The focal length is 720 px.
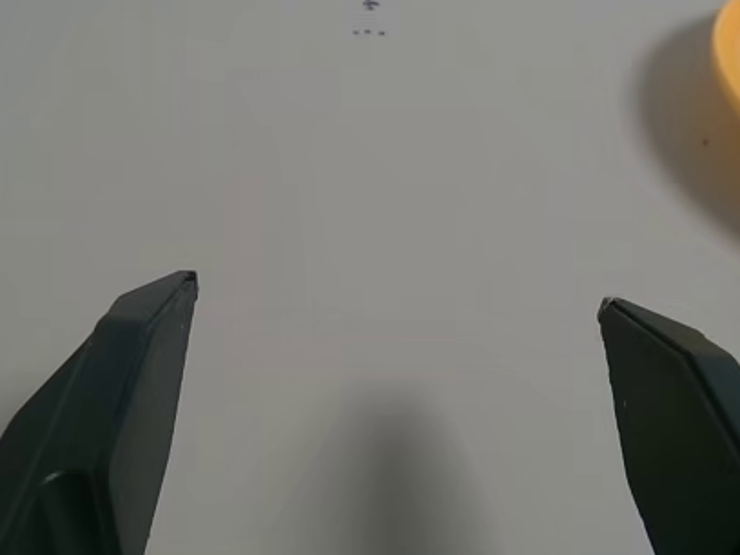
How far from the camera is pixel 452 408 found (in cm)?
17.7

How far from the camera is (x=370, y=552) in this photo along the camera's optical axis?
153 mm

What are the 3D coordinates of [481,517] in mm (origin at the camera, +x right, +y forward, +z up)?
(24, 157, -53)

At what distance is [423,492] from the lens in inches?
6.40

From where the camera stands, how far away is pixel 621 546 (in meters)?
0.15

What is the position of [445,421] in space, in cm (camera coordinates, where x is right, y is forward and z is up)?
(1.8, 17.5, -3.5)

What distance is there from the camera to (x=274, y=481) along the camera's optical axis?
166mm

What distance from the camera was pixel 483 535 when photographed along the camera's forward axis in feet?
0.51

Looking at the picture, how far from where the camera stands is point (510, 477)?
6.44 inches

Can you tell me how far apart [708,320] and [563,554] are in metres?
0.08

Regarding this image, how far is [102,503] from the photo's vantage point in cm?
7.9

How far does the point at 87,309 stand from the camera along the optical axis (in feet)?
0.67

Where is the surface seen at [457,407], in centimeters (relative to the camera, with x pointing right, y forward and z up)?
(2.1, 17.8, -3.2)
